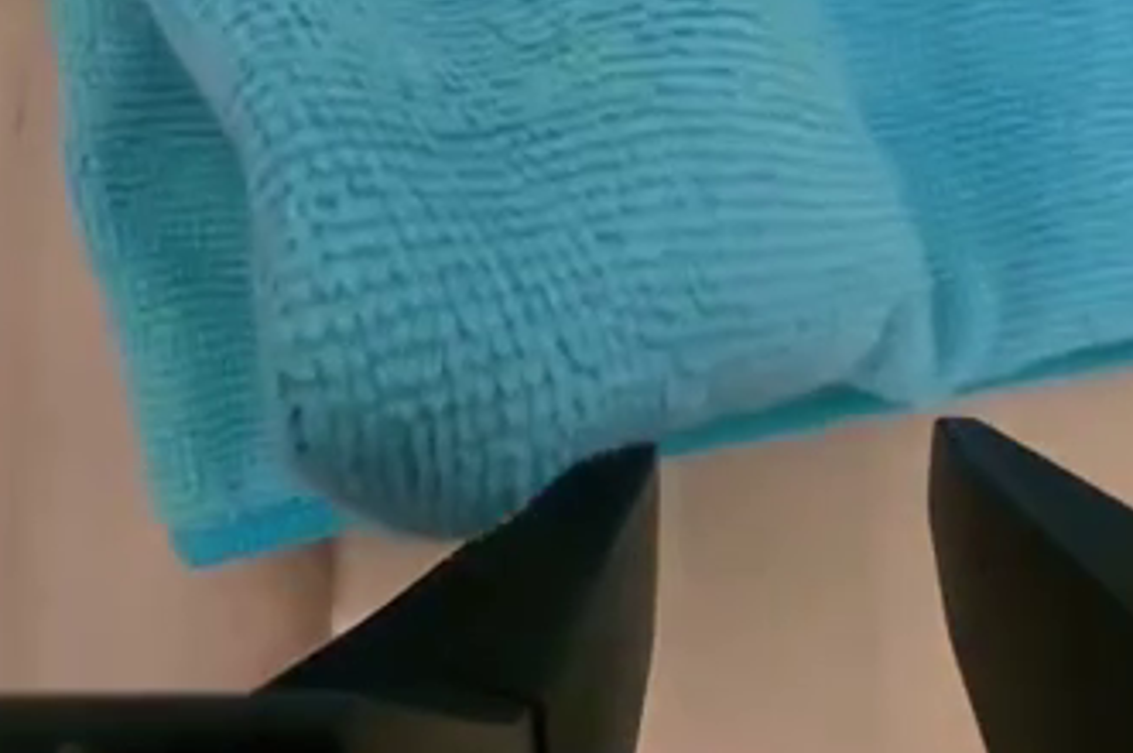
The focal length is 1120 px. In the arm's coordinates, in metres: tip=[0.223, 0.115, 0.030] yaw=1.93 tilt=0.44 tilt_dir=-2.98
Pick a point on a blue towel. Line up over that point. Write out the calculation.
Blue towel: pixel (710, 73)
Going straight down, the gripper lands at: (753, 426)
Offset right in the image ≈ -0.011 m
Offset up in the image ≈ 0.040 m
Image right, in the arm's axes = (cos(yaw), sin(yaw)) = (cos(1.93), sin(1.93)) = (-0.352, 0.936)
Image up, in the arm's axes = (-sin(yaw), cos(yaw)) = (-0.936, -0.352)
Move = offset right · image right + offset up · image up = -0.011 · (-0.352, 0.936) + 0.040 · (-0.936, -0.352) = (-0.034, -0.024) m
Target = tip + move = (0.223, 0.115) + (-0.034, -0.024) = (0.189, 0.091) m
Length of the move = √((-0.034)² + (-0.024)²) = 0.042 m
Already lined up (within 0.02 m)? 0.042 ≥ 0.02, so no
